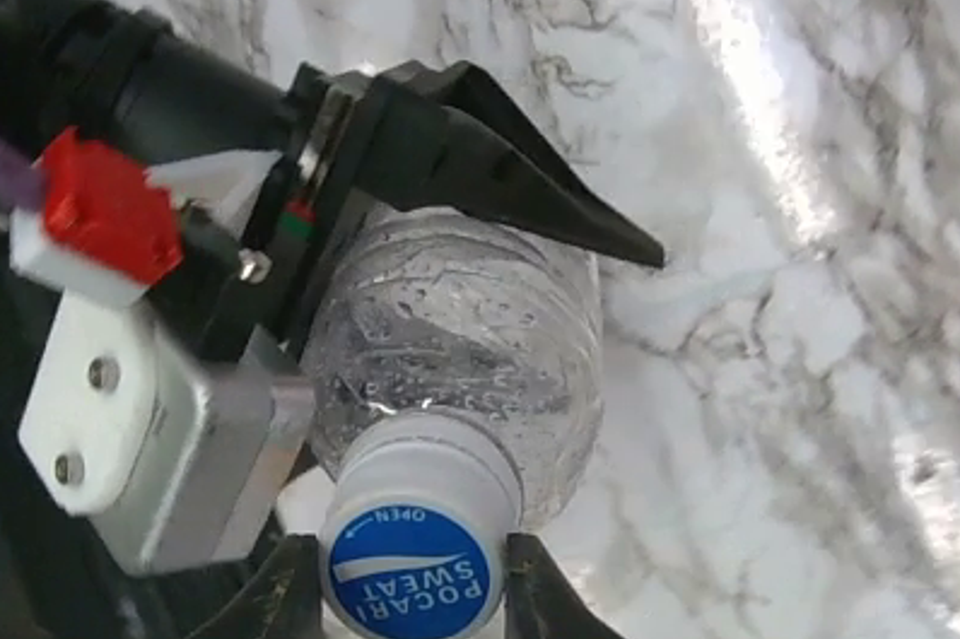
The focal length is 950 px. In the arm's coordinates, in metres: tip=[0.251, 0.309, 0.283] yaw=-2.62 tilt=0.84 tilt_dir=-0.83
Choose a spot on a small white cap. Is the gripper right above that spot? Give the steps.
Small white cap: pixel (428, 502)
Going straight down, the gripper lands at: (418, 554)
Gap right in the image ≈ 0.005 m
Gap up in the image ≈ 0.010 m
Image right, in the arm's axes = (cos(yaw), sin(yaw)) = (cos(-2.62), sin(-2.62)) = (-0.867, -0.498)
Image up, in the arm's axes = (-sin(yaw), cos(yaw)) = (0.498, -0.867)
Move = gap right × image right + gap up × image up = 0.005 × (-0.867, -0.498) + 0.010 × (0.498, -0.867) = (0.001, -0.011) m
Target = tip + move = (0.251, 0.309) + (0.001, -0.011) = (0.252, 0.298) m
Distance to move = √(0.001² + (-0.011)²) = 0.011 m
Lined up (within 0.02 m)? 0.011 < 0.02, so yes
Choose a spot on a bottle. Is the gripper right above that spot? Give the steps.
Bottle: pixel (454, 350)
Going straight down, the gripper lands at: (418, 554)
Gap right in the image ≈ -0.006 m, ignoring height (the point only appears right of the landing spot because of the viewpoint)
Gap up in the image ≈ 0.034 m
Image right, in the arm's axes = (cos(yaw), sin(yaw)) = (cos(-2.62), sin(-2.62)) = (-0.867, -0.498)
Image up, in the arm's axes = (-sin(yaw), cos(yaw)) = (0.498, -0.867)
Move = gap right × image right + gap up × image up = -0.006 × (-0.867, -0.498) + 0.034 × (0.498, -0.867) = (0.022, -0.026) m
Target = tip + move = (0.251, 0.309) + (0.022, -0.026) = (0.273, 0.283) m
Distance to move = √(0.022² + (-0.026)²) = 0.034 m
Lined up (within 0.02 m)? 0.034 ≥ 0.02, so no
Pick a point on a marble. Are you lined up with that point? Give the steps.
Marble: pixel (867, 73)
Going straight down, the gripper lands at: (418, 554)
Gap right in the image ≈ 0.107 m
Gap up in the image ≈ 0.142 m
Image right, in the arm's axes = (cos(yaw), sin(yaw)) = (cos(-2.62), sin(-2.62)) = (-0.867, -0.498)
Image up, in the arm's axes = (-sin(yaw), cos(yaw)) = (0.498, -0.867)
Move = gap right × image right + gap up × image up = 0.107 × (-0.867, -0.498) + 0.142 × (0.498, -0.867) = (-0.022, -0.176) m
Target = tip + move = (0.251, 0.309) + (-0.022, -0.176) = (0.229, 0.133) m
Distance to move = √((-0.022)² + (-0.176)²) = 0.177 m
Lined up (within 0.02 m)? 0.177 ≥ 0.02, so no
